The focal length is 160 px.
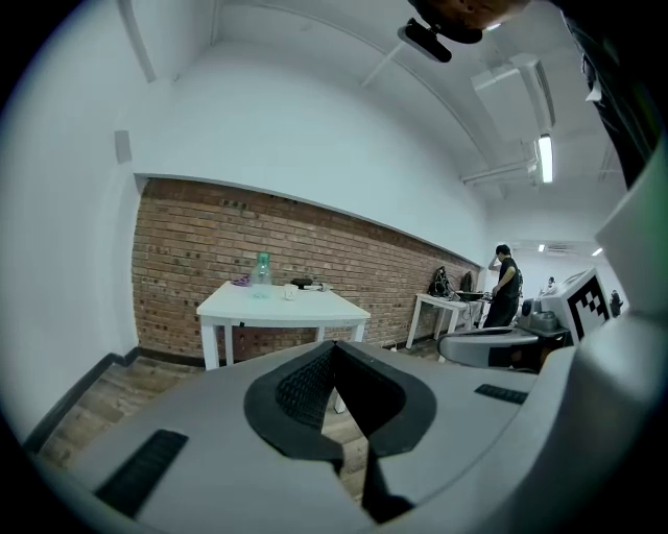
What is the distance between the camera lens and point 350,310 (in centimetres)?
85.0

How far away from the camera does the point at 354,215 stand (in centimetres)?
129.4

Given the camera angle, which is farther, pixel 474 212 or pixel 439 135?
pixel 474 212

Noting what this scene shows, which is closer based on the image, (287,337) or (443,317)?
(287,337)

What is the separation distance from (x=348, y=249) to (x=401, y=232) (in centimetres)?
62.3

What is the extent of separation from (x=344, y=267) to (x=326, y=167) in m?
0.858

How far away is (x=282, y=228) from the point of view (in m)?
1.158

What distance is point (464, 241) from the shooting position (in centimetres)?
223.7

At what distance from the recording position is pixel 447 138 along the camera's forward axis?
1.701 m

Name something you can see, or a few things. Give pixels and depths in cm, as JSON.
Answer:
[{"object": "brick wall", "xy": [208, 261], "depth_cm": 94.9}]

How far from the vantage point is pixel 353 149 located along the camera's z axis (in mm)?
1212

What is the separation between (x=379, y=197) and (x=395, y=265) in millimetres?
750

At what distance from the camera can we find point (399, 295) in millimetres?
1758

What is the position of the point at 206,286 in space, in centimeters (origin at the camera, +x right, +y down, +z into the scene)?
(-90.8, 14.3, 95.2)

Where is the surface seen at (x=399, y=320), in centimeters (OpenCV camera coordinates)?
(81.1, 66.9, 180.2)

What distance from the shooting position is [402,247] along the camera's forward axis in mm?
1716

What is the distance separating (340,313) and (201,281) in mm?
993

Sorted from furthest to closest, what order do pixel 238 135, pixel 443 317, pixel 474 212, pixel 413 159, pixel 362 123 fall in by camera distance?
pixel 474 212, pixel 443 317, pixel 413 159, pixel 362 123, pixel 238 135
